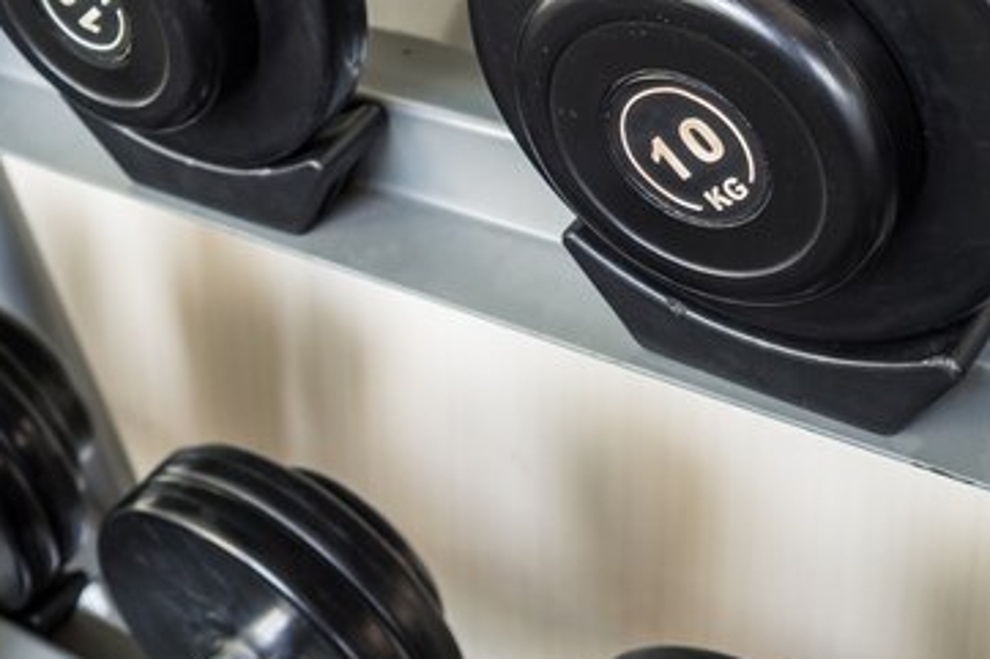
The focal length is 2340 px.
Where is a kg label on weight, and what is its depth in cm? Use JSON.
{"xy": [687, 151], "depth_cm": 68.2}
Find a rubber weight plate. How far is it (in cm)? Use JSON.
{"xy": [775, 53], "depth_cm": 64.6}
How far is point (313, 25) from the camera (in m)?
0.783
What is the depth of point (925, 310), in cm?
70.1
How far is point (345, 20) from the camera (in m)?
0.787
